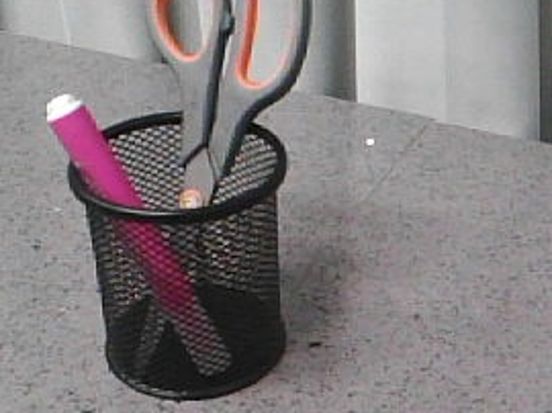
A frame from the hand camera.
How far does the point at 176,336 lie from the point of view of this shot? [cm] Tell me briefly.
Roughly 43.5 cm.
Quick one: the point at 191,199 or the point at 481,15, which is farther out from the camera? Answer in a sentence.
The point at 481,15 lies farther out.
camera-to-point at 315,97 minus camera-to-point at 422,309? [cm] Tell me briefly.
20.1 cm more distance.
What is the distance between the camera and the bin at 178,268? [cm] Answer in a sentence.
I'd say 41.5 cm.
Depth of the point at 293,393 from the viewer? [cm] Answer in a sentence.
It's about 43.7 cm away.
